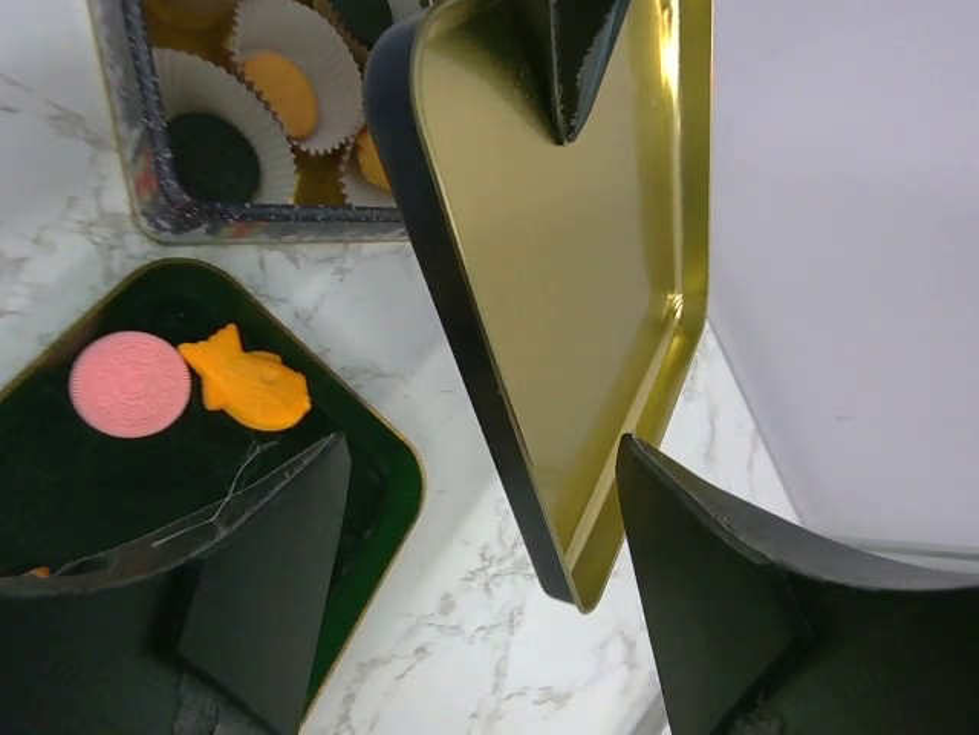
Is the gripper's horizontal pixel coordinate larger or smaller than the orange fish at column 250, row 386's, when x is measured from the right edge of the camera image?
=> Smaller.
Which arrow key, left or right, moves a cursor on this image from the lid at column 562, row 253 toward the green round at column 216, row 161?
=> Left.
If the lid and the green round were swept rightward together in the camera's view, which of the green round or the lid would be at the back, liable to be bumped from behind?
=> The green round.
The orange fish never gets reached by a sideways scan starting at the image centre if the scan goes which way, left or right?
=> Right.
